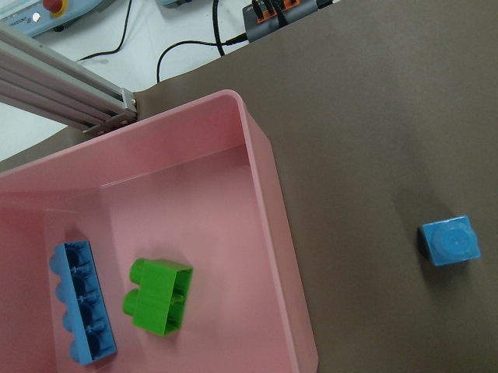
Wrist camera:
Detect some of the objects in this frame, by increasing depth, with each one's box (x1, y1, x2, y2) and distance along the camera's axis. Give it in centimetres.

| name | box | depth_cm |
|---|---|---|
| blue toy block | [420, 215, 481, 266] | 24.6 |
| green toy block | [123, 258, 193, 336] | 34.3 |
| blue toy block | [49, 242, 117, 365] | 38.1 |
| pink plastic bin | [0, 91, 317, 373] | 38.2 |

